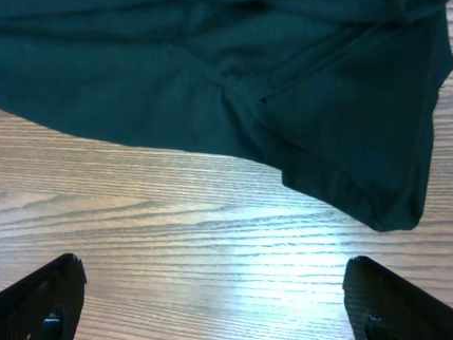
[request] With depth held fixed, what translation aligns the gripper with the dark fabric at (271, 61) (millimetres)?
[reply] 41mm right, 25mm up
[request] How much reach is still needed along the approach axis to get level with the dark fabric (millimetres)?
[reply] 182mm
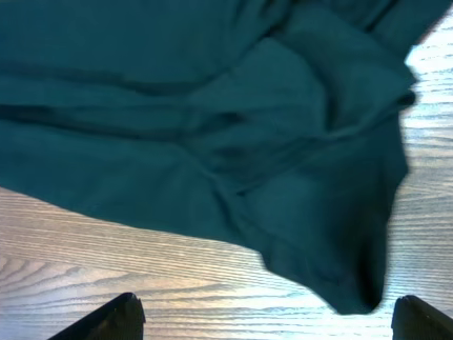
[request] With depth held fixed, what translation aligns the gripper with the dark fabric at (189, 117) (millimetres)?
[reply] 69mm left, 4mm up
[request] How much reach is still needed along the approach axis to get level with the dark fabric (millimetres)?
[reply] 221mm
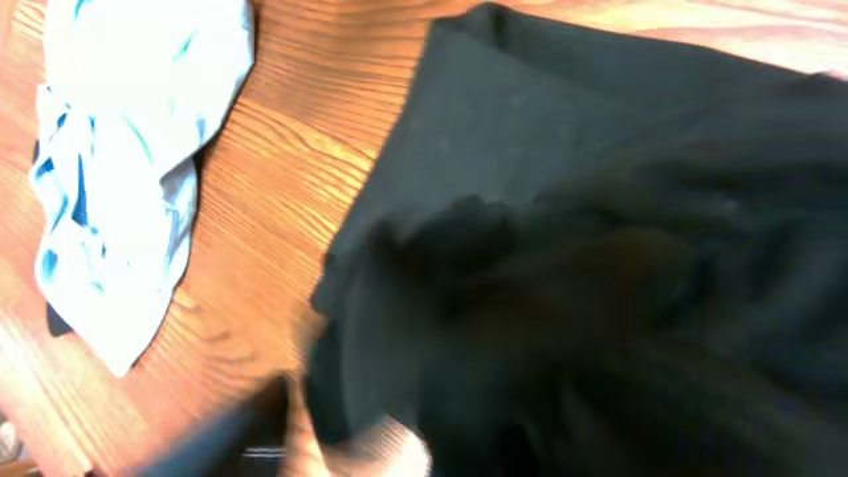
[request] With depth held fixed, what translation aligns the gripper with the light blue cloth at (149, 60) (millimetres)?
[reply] 213mm left, 59mm up
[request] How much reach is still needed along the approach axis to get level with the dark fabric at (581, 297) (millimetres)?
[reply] 88mm
